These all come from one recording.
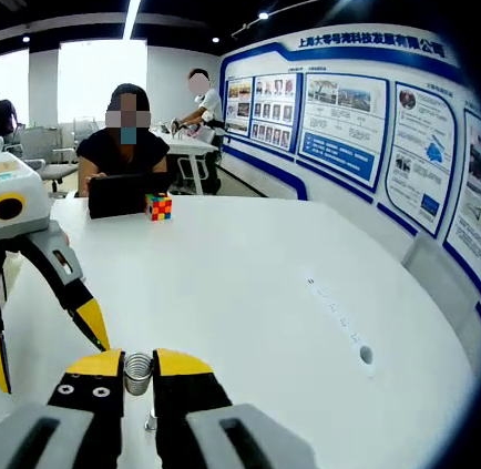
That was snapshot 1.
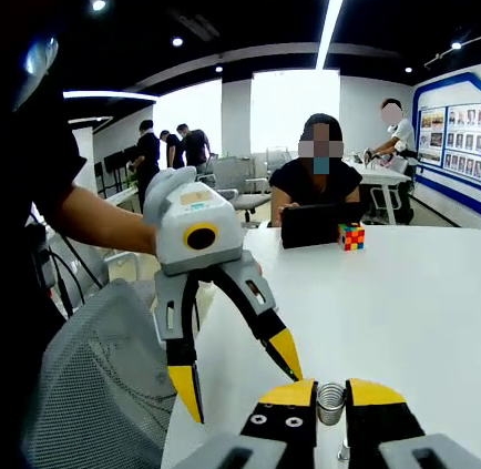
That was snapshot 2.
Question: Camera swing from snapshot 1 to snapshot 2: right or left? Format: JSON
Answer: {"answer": "left"}

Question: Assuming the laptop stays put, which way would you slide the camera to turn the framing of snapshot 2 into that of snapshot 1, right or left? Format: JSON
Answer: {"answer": "right"}

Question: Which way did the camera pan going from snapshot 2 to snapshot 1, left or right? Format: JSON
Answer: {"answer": "right"}

